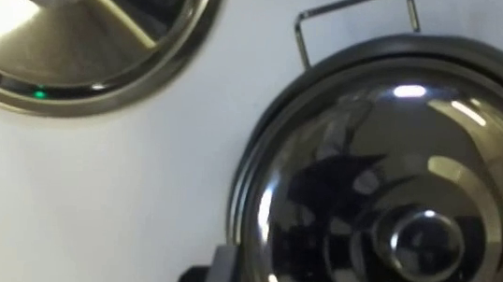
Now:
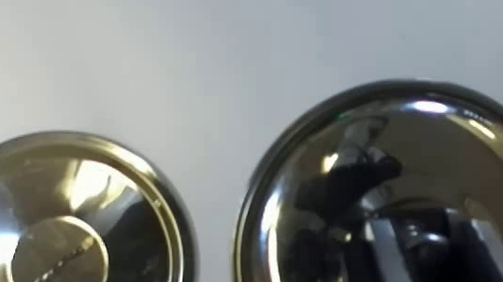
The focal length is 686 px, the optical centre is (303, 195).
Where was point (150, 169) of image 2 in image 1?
out of view
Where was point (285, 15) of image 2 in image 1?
out of view
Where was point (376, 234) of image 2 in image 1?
moved
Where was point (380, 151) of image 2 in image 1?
out of view
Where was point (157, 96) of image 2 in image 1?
out of view
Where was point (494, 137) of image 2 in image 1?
out of view
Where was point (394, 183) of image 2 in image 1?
out of view
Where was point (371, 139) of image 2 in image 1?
out of view
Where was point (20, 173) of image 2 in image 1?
out of view
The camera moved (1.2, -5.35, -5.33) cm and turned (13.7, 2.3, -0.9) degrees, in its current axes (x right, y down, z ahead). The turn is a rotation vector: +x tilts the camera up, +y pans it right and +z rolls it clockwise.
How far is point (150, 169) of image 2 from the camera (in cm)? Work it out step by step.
Same point in image 1: out of view, so can't triangulate
Estimated depth ≈ 26.5 cm
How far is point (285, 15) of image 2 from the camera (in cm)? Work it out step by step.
Same point in image 1: out of view, so can't triangulate
Estimated depth ≈ 27.0 cm
